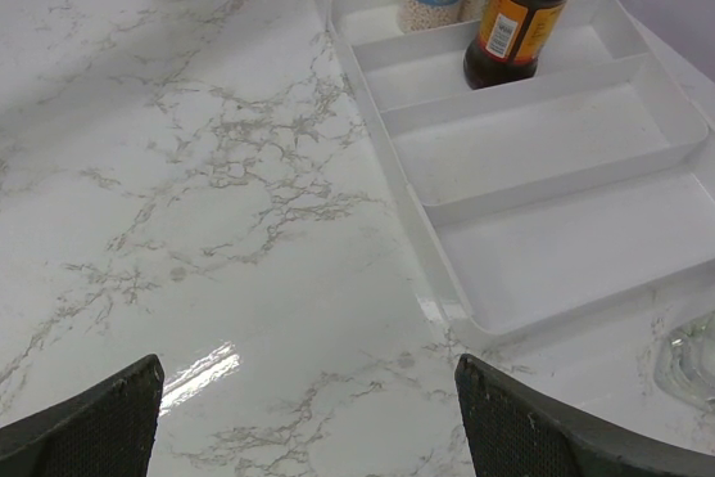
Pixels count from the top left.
lateral correction for the yellow-capped sauce bottle at (519, 18): Right
the yellow-capped sauce bottle at (519, 18) camera range: 39 cm
fingertip plane to the white tray at (560, 192): 26 cm
the white tray at (560, 192) horizontal side vs hand: Right
